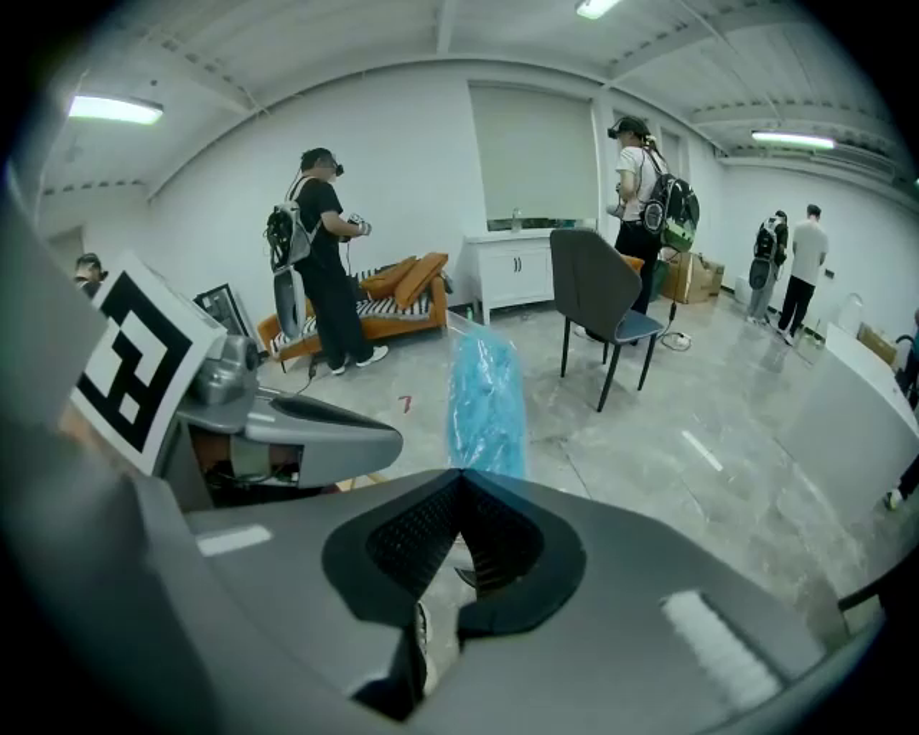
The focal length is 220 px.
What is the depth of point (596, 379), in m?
1.164
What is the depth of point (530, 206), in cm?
201.1
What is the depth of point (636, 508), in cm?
55.7
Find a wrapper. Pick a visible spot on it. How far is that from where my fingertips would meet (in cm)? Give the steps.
Where the fingertips would meet: pixel (450, 465), depth ≈ 10.7 cm
Wrapper: pixel (486, 404), depth ≈ 12.7 cm
Ahead = object depth − fingertip depth = 12.7 − 10.7 = 2.0 cm
Right of the fingertips ≈ 2.0 cm
Down from the fingertips ≈ -2.9 cm
Straight-line distance = √(ahead² + right² + down²) = √(2.0² + 2.0² + (-2.9)²) = 4.1 cm
